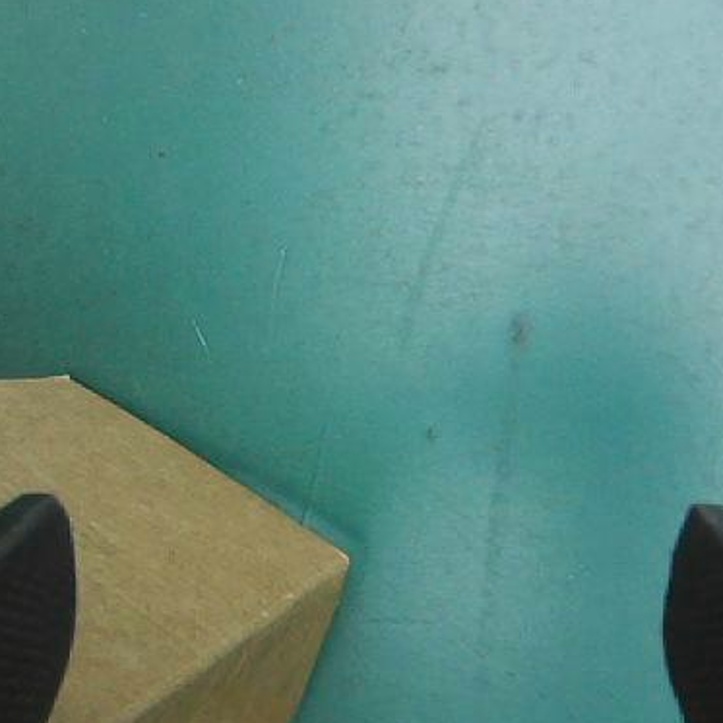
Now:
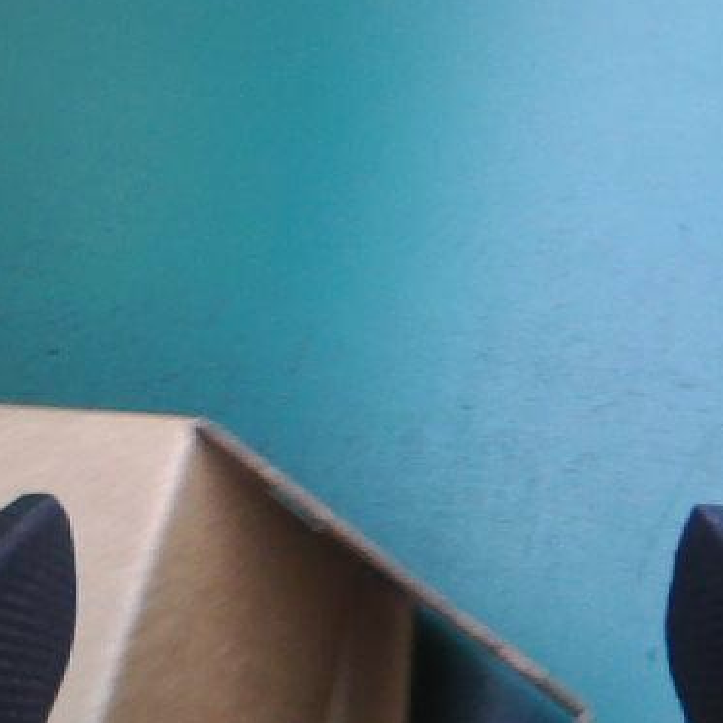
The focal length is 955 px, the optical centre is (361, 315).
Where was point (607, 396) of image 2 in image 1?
[332, 107]
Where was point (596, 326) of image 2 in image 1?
[306, 5]
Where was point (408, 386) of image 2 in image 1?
[76, 141]
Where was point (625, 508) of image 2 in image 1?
[369, 259]
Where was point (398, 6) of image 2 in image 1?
out of view
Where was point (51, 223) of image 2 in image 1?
out of view
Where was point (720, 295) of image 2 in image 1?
out of view
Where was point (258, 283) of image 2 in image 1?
out of view
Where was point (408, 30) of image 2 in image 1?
out of view
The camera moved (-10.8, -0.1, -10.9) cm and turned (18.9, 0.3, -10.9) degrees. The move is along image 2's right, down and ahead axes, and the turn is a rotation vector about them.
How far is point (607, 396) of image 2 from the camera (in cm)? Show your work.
Match in image 1: (332, 107)
Lens distortion: small
With the camera's turn undone = (332, 107) rotated by (-18.9, -0.3, 10.9) degrees = (337, 422)
Parallax in x = 337 − 607 = -270 px
Pixels from centre = 337 − 361 = -24 px
Depth = (focal length × move right − pixels from centre × move ahead) / parallax = (955 × (-10.8) − (-24) × (-10.9)) / (-270) = (-10314 − 261.6) / (-270) = -10575.6 / (-270) = 39.2 cm
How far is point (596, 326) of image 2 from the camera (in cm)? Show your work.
Match in image 1: (306, 5)
Lens distortion: small
With the camera's turn undone = (306, 5) rotated by (-18.9, -0.3, 10.9) degrees = (331, 323)
Parallax in x = 331 − 596 = -265 px
Pixels from centre = 331 − 361 = -30 px
Depth = (focal length × move right − pixels from centre × move ahead) / parallax = (955 × (-10.8) − (-30) × (-10.9)) / (-265) = (-10314 − 327) / (-265) = -10641 / (-265) = 40.2 cm
